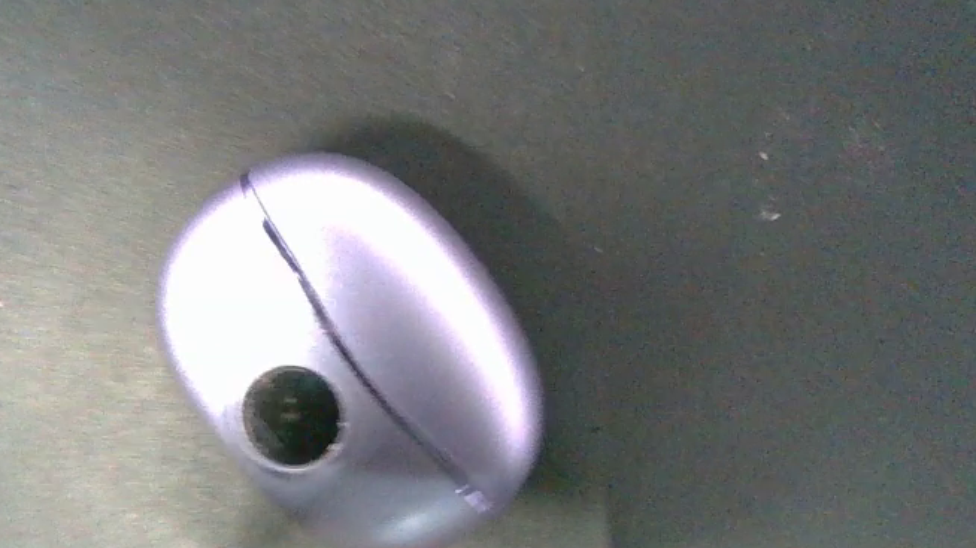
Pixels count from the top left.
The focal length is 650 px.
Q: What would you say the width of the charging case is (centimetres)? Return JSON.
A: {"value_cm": 4.6}
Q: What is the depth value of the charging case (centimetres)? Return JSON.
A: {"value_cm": 8.8}
